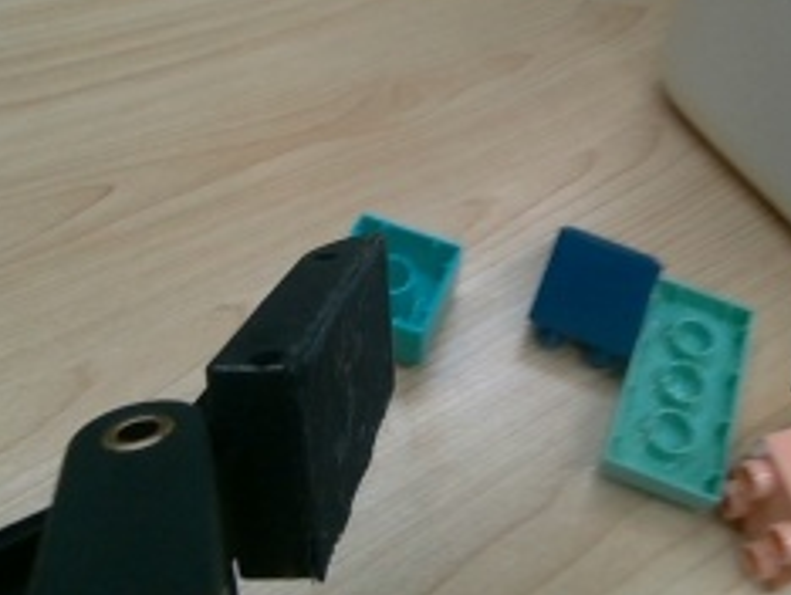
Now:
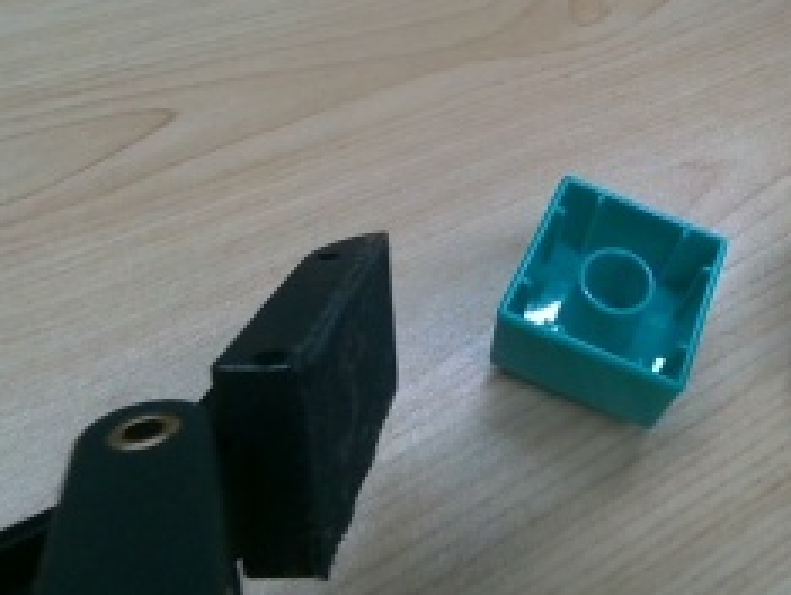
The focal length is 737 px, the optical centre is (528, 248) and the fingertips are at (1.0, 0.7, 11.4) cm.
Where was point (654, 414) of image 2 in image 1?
[416, 354]
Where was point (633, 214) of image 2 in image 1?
[404, 234]
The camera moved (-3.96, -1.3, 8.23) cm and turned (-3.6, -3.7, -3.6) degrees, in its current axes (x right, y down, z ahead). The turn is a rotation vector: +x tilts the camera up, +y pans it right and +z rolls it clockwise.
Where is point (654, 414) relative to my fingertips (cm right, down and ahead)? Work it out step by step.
Same point in image 1: (416, 354)
Lens distortion: small
With the camera's turn undone = (416, 354) rotated by (3.6, 3.7, 3.6) degrees = (460, 301)
Disparity in x = 460 − 654 = -194 px
Pixels from centre = 460 − 528 = -68 px
Depth = (focal length × move right − pixels from centre × move ahead) ÷ disparity = (737 × (-3.96) − (-68) × 8.23) ÷ (-194) = (-2918.52 − (-559.64)) ÷ (-194) = -2358.88 ÷ (-194) = 12.2 cm
Right of the camera = (x − centre x) × depth ÷ focal length = (654 − 528) × 12.2 ÷ 737 = 2.1 cm
Down from the camera = (y − centre y) × depth ÷ focal length = (414 − 248) × 12.2 ÷ 737 = 2.7 cm
Offset = (right, down, depth) − fingertips = (2.1, 2.7, 12.2) − (1.0, 0.7, 11.4) = (1.1, 2.0, 0.8) cm
If I closed now, would that point be between the fingertips? no
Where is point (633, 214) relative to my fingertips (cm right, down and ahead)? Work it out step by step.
Same point in image 1: (404, 234)
Lens distortion: small
With the camera's turn undone = (404, 234) rotated by (3.6, 3.7, 3.6) degrees = (455, 182)
Disparity in x = 455 − 633 = -178 px
Pixels from centre = 455 − 528 = -73 px
Depth = (focal length × move right − pixels from centre × move ahead) ÷ disparity = (737 × (-3.96) − (-73) × 8.23) ÷ (-178) = (-2918.52 − (-600.79)) ÷ (-178) = -2317.73 ÷ (-178) = 13.0 cm
Right of the camera = (x − centre x) × depth ÷ focal length = (633 − 528) × 13.0 ÷ 737 = 1.9 cm
Down from the camera = (y − centre y) × depth ÷ focal length = (214 − 248) × 13.0 ÷ 737 = -0.6 cm
Offset = (right, down, depth) − fingertips = (1.9, -0.6, 13.0) − (1.0, 0.7, 11.4) = (0.9, -1.3, 1.6) cm
If I closed now, would that point be between the fingertips? no
